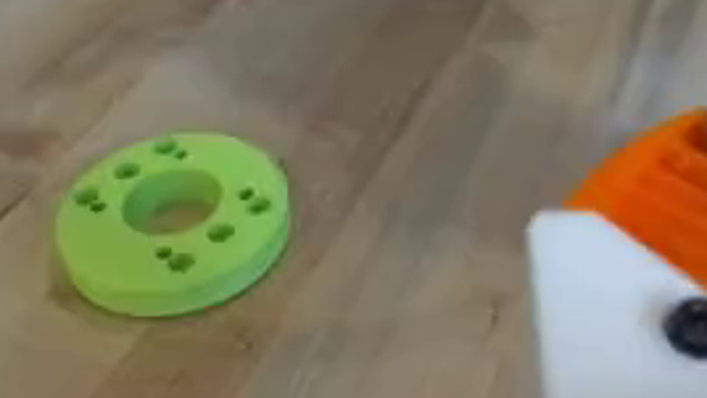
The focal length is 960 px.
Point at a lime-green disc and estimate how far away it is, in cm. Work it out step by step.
Position in the image: (172, 225)
Edge pixels: (58, 253), (288, 196)
Apparent size = √((288 - 58)² + (253 - 196)²) = 237 px
Actual size ≈ 8.7 cm
Depth = focal length · actual size / apparent size = 960 · 8.7 / 237 = 35.2 cm
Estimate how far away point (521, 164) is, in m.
0.430
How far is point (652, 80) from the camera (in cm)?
48.3
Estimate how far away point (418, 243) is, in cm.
39.1
